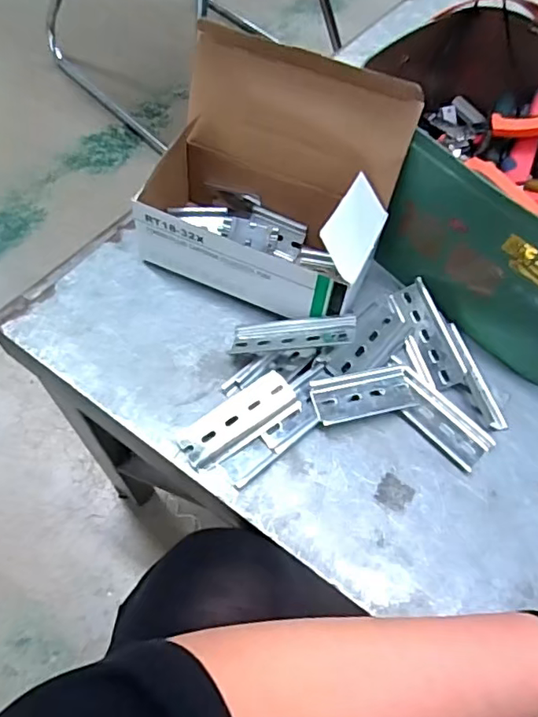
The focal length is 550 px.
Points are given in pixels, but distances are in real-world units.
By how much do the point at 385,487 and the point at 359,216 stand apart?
0.20 metres

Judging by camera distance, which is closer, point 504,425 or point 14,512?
point 504,425

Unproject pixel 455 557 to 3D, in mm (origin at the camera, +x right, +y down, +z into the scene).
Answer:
(129, 137, 381)

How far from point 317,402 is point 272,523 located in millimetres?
96

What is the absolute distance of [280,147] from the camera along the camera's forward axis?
457 millimetres

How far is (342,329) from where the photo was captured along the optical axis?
431 millimetres

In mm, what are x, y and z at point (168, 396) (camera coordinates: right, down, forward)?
(-78, 30, 428)

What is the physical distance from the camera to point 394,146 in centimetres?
41.1

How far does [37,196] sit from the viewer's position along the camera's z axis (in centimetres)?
110.7

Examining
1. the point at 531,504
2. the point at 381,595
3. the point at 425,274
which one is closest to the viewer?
the point at 381,595

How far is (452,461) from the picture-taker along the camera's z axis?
414 millimetres

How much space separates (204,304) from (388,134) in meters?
0.20

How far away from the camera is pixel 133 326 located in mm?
459

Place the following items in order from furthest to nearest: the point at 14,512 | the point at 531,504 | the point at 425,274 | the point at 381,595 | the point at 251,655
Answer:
the point at 14,512
the point at 425,274
the point at 531,504
the point at 381,595
the point at 251,655

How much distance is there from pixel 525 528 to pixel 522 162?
32.3 cm

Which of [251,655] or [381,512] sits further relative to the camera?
[381,512]

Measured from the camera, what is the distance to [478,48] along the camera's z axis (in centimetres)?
53.6

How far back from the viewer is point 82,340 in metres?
0.45

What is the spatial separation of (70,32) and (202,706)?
1.43 metres

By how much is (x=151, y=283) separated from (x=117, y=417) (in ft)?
0.43

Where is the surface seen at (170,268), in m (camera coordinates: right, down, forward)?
(-0.085, -0.078, 0.478)

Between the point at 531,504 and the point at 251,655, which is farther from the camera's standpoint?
the point at 531,504

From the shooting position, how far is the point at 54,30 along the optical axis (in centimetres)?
126.8
